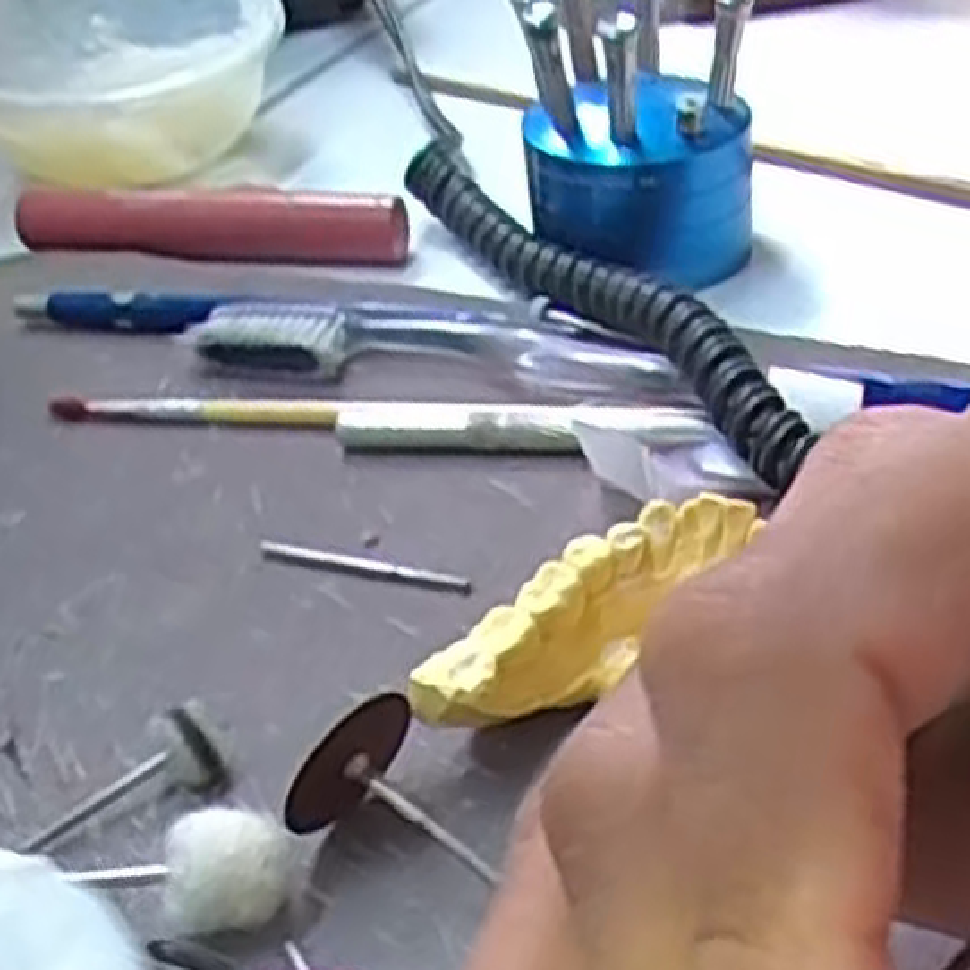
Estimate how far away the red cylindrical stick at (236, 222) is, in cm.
38.3
